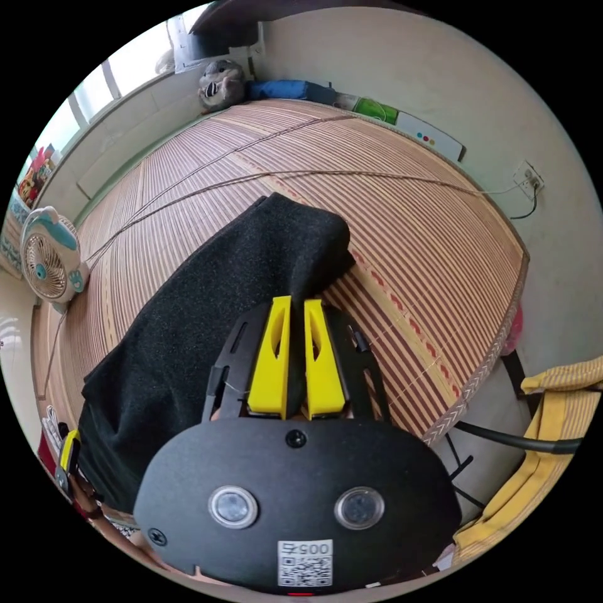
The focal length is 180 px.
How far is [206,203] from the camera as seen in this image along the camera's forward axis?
26.5 cm

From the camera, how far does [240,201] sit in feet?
0.844

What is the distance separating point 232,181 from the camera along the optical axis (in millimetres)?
280

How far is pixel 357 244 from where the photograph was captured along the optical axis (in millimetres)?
225

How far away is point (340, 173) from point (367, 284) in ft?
0.756

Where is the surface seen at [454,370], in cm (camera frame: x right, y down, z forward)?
(20.4, 8.8, 17.7)

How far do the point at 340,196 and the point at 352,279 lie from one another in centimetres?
15.0

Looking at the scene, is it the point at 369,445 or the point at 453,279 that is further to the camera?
the point at 453,279

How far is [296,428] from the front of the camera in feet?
0.156

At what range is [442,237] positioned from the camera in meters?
0.227

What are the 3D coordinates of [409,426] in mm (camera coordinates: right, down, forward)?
(128, 146, 160)

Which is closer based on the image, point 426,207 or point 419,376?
point 419,376

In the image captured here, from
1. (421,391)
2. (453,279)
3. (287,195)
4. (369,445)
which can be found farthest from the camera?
(287,195)

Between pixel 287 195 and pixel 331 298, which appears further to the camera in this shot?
pixel 287 195

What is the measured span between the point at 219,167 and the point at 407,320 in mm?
485

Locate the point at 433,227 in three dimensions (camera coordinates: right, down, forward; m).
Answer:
(0.216, -0.130, 0.233)

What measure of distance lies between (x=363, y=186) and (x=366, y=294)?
204 mm

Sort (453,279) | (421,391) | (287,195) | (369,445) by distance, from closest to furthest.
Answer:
(369,445), (421,391), (453,279), (287,195)

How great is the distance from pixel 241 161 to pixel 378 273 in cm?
38.6

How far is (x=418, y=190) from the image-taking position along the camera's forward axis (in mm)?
257

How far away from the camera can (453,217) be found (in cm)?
23.9

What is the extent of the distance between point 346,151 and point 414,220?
0.750 feet

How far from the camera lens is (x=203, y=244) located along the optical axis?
22.9cm
